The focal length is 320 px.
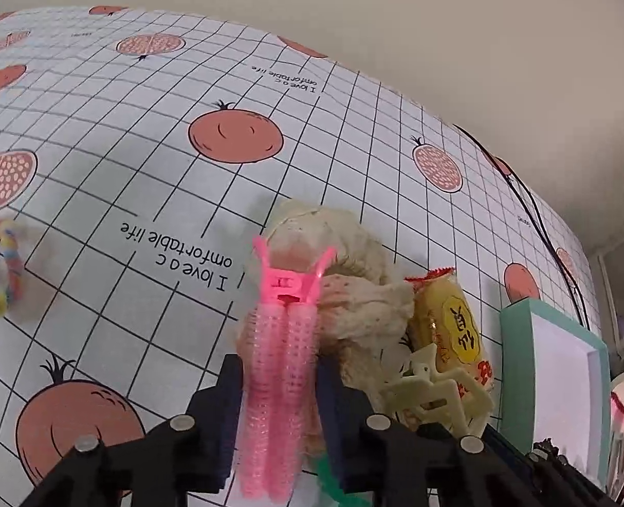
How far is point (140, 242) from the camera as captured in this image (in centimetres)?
15.0

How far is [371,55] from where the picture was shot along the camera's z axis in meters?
0.36

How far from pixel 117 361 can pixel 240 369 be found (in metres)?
0.07

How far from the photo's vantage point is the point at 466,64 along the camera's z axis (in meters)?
0.33

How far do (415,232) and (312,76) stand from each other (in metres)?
0.19

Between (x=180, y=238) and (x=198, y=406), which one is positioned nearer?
(x=198, y=406)

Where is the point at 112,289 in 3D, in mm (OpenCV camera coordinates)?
(-98, 16, 133)

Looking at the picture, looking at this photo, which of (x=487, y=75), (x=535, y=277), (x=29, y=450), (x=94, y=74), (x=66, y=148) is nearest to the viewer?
(x=29, y=450)

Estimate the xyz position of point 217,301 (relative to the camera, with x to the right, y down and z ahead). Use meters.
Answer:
(-0.047, 0.023, 0.151)

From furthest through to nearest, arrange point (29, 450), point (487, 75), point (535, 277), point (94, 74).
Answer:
point (487, 75)
point (535, 277)
point (94, 74)
point (29, 450)

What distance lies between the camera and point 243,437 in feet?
0.34

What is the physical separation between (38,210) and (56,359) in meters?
0.09

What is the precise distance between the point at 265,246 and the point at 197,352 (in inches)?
2.43

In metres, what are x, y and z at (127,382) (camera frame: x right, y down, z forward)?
(-0.082, 0.057, 0.116)

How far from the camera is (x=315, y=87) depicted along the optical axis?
0.28 metres

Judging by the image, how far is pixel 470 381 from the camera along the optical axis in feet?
0.43

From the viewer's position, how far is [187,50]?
0.26m

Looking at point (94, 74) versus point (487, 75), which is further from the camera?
point (487, 75)

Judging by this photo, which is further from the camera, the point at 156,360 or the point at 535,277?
the point at 535,277

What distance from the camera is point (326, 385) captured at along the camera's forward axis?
0.10 m

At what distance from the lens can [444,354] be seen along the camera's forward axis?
0.16 metres

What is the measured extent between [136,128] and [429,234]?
0.758 ft

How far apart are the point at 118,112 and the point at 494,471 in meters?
0.28
